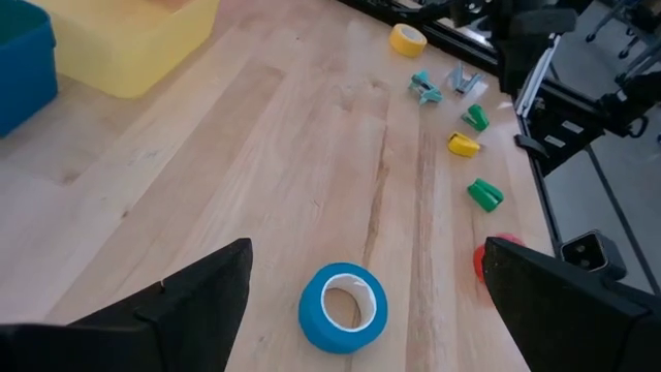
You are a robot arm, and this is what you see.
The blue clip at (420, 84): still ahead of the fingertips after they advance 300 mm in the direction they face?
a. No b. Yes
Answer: b.
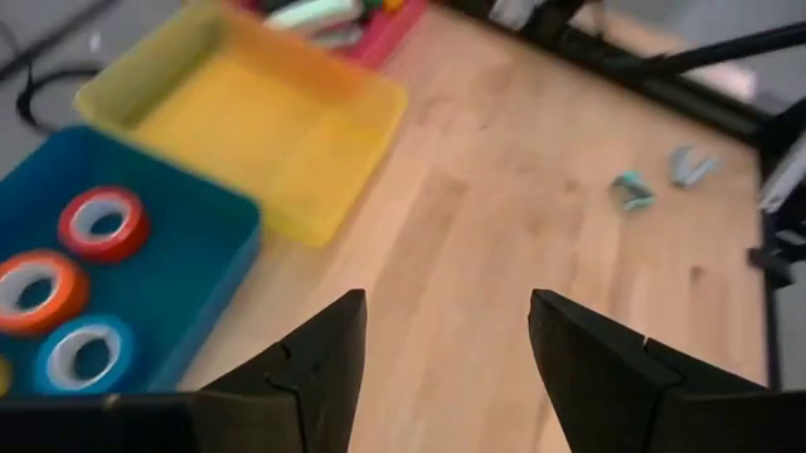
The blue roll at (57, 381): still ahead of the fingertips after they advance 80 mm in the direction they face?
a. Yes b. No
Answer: a.
